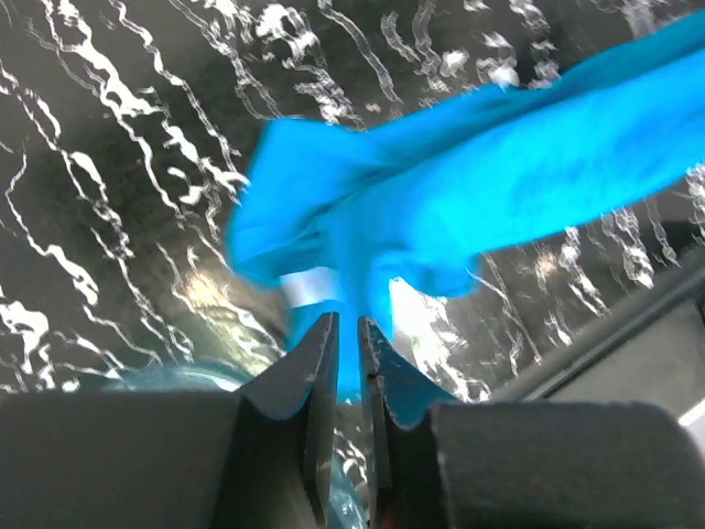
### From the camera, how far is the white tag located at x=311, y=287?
approx. 0.348 metres

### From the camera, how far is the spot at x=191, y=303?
approx. 0.351 metres

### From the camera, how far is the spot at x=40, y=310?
approx. 0.329 metres

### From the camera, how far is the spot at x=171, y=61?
approx. 0.319 metres

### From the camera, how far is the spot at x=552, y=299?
approx. 0.417 metres

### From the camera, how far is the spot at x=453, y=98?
approx. 0.365 metres

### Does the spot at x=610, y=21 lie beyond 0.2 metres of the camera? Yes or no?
yes

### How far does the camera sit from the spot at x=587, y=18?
approx. 0.377 metres

